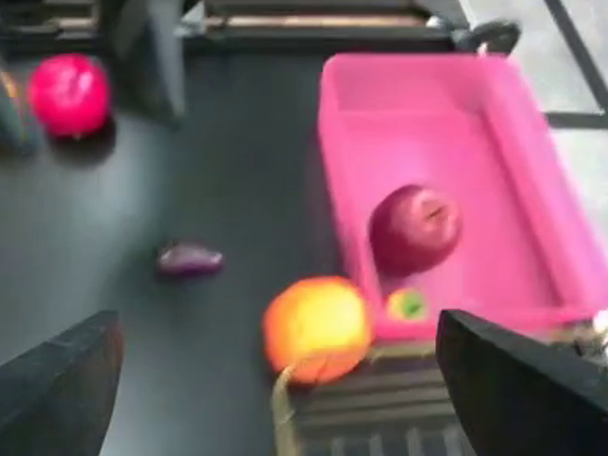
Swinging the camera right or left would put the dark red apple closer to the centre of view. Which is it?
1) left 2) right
2)

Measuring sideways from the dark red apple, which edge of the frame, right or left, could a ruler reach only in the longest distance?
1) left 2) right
1)

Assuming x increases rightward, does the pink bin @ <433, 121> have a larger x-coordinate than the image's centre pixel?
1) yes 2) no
1)

